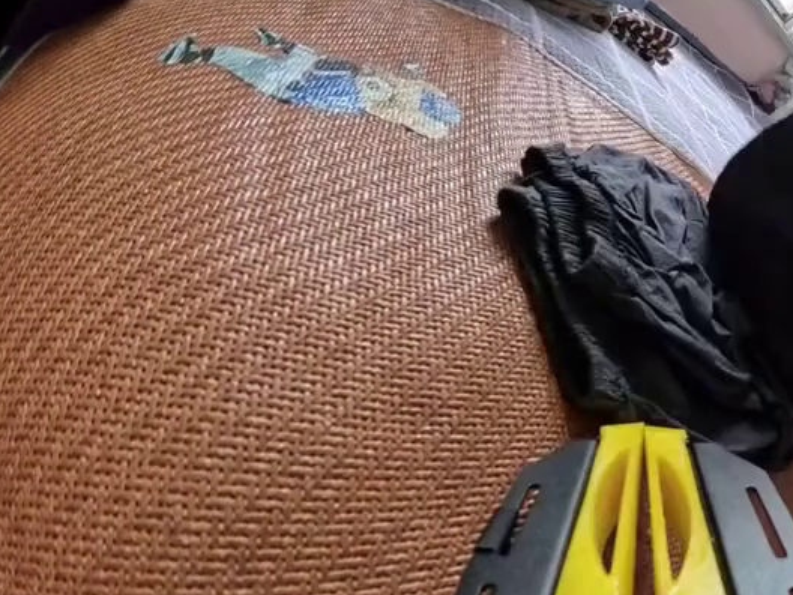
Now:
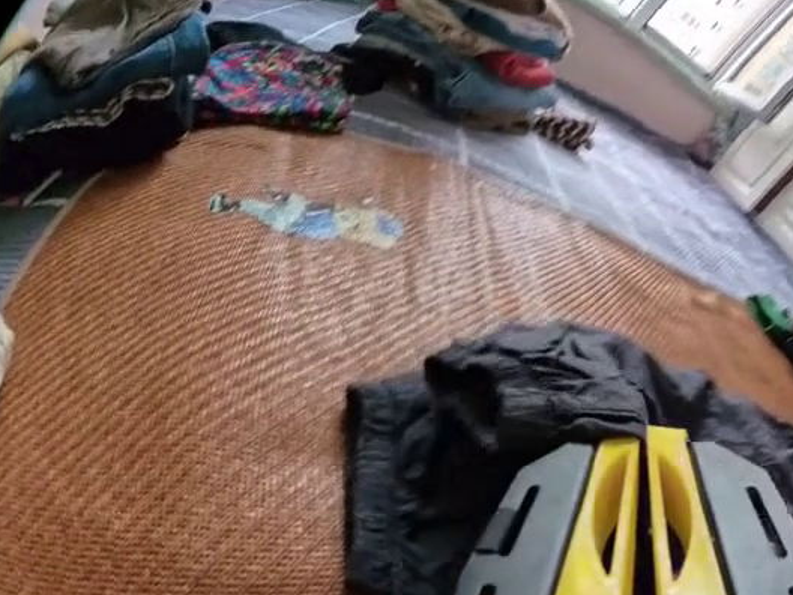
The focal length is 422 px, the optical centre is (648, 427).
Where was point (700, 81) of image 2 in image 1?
[779, 20]
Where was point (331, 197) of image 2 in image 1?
[357, 55]
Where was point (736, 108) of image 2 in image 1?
out of view
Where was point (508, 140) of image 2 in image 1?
[583, 33]
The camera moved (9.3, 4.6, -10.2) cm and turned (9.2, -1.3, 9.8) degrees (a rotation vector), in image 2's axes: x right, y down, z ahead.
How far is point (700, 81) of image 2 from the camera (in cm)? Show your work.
Match in image 1: (779, 20)
Lens distortion: too large to triangulate
Estimated depth ≈ 212.8 cm
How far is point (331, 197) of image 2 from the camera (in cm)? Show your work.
Match in image 1: (357, 55)
Lens distortion: too large to triangulate
Estimated depth ≈ 32.7 cm
